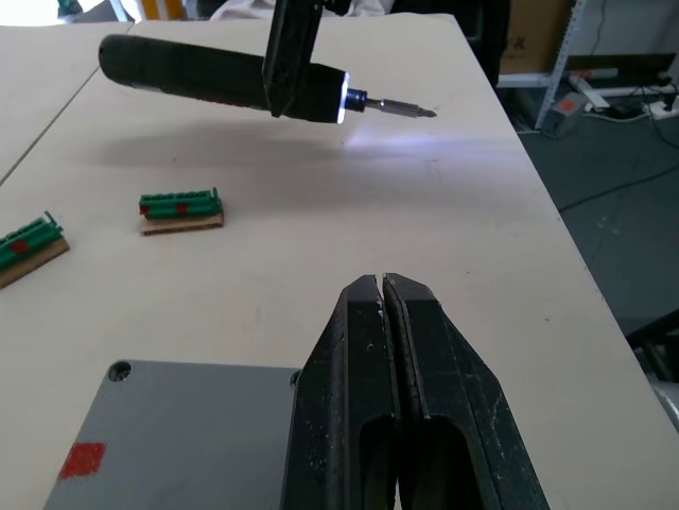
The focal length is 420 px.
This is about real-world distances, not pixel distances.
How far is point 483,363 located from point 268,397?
84 mm

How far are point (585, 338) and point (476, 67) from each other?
31.5 centimetres

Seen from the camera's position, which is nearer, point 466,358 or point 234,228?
point 466,358

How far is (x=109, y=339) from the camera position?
20.7cm

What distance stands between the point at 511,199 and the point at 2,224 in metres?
0.335

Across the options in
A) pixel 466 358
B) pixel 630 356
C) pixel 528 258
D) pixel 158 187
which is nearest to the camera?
pixel 466 358

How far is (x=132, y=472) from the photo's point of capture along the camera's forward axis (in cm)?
11.8

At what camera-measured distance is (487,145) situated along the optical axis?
0.325 m

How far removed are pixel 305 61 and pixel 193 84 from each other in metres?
0.082

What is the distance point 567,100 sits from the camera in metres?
1.562

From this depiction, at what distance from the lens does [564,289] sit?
0.750ft

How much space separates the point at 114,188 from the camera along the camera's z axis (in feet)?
0.944

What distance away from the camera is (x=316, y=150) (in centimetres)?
31.3

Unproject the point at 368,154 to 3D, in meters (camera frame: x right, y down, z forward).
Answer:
(0.022, -0.075, 0.312)

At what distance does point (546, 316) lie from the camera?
0.217 metres

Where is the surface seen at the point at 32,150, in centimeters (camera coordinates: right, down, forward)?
(-24.1, -8.1, 32.1)

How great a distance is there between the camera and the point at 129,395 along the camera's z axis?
0.440 feet

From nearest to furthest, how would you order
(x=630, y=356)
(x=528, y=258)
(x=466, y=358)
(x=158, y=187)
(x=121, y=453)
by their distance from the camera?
1. (x=466, y=358)
2. (x=121, y=453)
3. (x=630, y=356)
4. (x=528, y=258)
5. (x=158, y=187)

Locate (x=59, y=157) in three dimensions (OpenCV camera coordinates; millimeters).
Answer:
(-213, -74, 313)

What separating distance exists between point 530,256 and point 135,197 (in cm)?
25.8

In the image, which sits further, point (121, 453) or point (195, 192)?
point (195, 192)
